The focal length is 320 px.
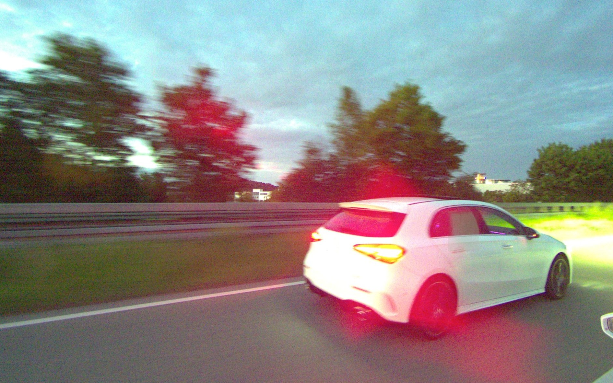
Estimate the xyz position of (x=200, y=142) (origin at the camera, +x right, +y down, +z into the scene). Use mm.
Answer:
(-6331, -2802, 19201)

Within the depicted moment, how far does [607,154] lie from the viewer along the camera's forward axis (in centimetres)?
4425

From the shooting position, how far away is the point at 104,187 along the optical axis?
1728cm

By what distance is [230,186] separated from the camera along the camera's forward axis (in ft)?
67.7

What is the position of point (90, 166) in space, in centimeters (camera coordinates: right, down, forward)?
(-1147, -128, 1707)

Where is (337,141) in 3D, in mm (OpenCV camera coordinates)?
(2424, -3696, 24370)

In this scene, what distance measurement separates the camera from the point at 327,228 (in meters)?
2.86

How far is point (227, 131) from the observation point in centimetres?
1925

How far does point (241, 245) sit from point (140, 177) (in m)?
14.4

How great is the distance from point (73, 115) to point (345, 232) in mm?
18673

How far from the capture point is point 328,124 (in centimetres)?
2457

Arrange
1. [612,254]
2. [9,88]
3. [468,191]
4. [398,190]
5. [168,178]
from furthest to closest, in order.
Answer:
[468,191], [398,190], [168,178], [9,88], [612,254]

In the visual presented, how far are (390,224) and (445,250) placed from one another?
65 centimetres

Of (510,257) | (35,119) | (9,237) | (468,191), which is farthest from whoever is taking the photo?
(468,191)

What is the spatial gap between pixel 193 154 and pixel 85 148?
17.8 feet

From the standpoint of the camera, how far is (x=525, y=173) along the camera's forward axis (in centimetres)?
4987

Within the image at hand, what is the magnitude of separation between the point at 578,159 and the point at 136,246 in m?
56.1

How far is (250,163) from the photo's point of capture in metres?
21.3

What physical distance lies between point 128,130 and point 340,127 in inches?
561

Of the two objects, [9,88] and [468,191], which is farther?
[468,191]

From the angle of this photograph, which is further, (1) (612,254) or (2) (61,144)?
(2) (61,144)

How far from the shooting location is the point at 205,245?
6411 mm

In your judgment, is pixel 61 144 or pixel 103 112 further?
pixel 61 144
